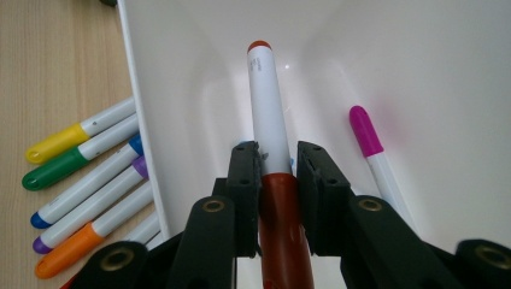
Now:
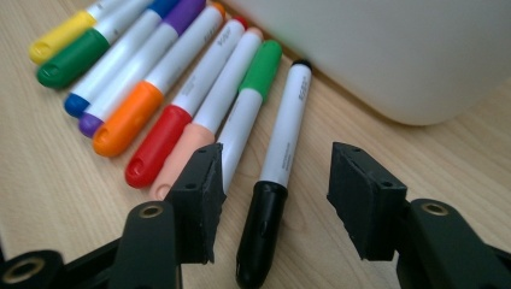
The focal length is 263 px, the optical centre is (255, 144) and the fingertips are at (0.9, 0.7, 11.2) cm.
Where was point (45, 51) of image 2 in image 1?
[35, 157]
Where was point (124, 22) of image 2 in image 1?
[107, 145]
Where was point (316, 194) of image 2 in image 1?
out of view
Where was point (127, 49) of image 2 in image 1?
[92, 184]
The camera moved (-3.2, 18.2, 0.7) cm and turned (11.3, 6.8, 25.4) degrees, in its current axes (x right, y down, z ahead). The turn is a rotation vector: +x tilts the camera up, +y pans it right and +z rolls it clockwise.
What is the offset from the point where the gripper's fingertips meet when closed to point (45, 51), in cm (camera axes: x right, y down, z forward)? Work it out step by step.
Same point in image 1: (35, 157)
Lens distortion: small
With the camera's turn undone = (35, 157) rotated by (-11.3, -6.8, -25.4) degrees = (3, 334)
Parallax in y = 334 - 51 = 283 px
Pixels from centre = 334 - 144 = 190 px
Depth = (focal length * move down - pixels from centre * move ahead) / parallax = (263 * 18.2 - 190 * 0.7) / 283 = (4786.6 - 133) / 283 = 4653.6 / 283 = 16.4 cm
Right of the camera = (x - centre x) * depth / focal length = (45 - 255) * 16.4 / 263 = -13.1 cm
Down from the camera = (y - centre y) * depth / focal length = (51 - 144) * 16.4 / 263 = -5.8 cm
Offset = (right, down, depth) - fingertips = (-13.1, -5.8, 16.4) - (0.9, 0.7, 11.2) = (-14.0, -6.5, 5.2) cm
Is that point where the fingertips would close? no
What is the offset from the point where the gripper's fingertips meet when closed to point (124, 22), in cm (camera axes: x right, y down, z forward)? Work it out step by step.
Same point in image 1: (107, 145)
Lens distortion: small
With the camera's turn undone = (107, 145) rotated by (-11.3, -6.8, -25.4) degrees = (84, 278)
Parallax in y = 278 - 22 = 256 px
Pixels from centre = 278 - 144 = 134 px
Depth = (focal length * move down - pixels from centre * move ahead) / parallax = (263 * 18.2 - 134 * 0.7) / 256 = (4786.6 - 93.8) / 256 = 4692.8 / 256 = 18.3 cm
Right of the camera: about -9.2 cm
Down from the camera: about -8.7 cm
Offset = (right, down, depth) - fingertips = (-9.2, -8.7, 18.3) - (0.9, 0.7, 11.2) = (-10.1, -9.4, 7.1) cm
Is that point where the fingertips would close? no
